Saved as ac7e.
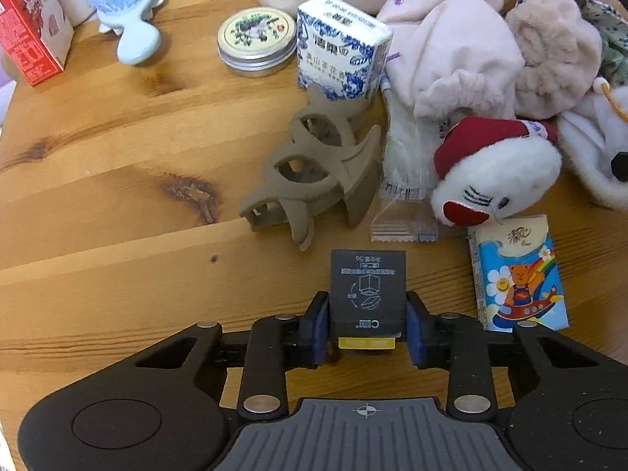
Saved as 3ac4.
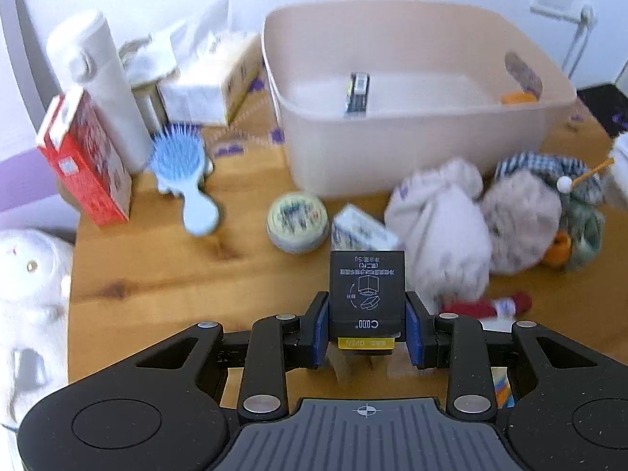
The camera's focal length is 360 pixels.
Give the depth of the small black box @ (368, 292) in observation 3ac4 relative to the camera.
13 cm.
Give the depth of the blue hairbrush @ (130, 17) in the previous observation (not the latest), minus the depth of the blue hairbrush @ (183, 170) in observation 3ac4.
-12 cm.
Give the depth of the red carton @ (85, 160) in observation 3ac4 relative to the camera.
23 cm.
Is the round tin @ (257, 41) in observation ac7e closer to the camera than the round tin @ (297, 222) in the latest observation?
Yes.
